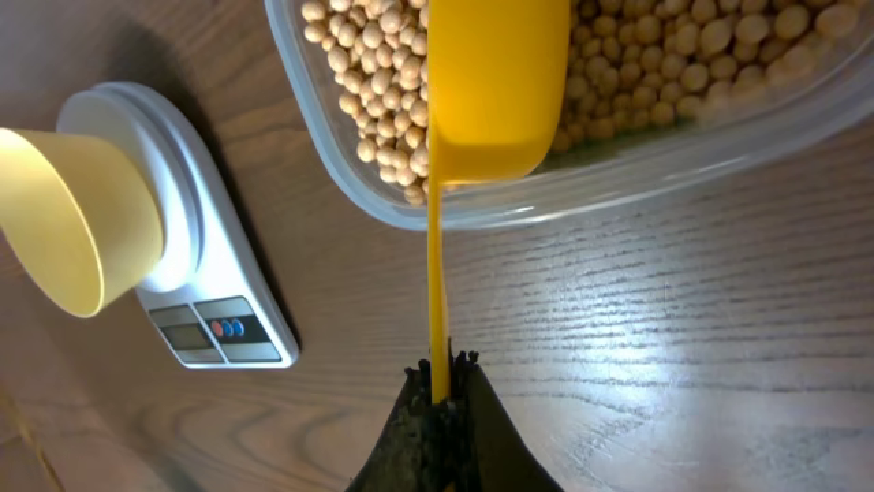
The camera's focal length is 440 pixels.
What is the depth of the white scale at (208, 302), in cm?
30.0
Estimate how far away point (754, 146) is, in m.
0.094
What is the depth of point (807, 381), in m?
0.169
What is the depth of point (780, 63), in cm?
10.3
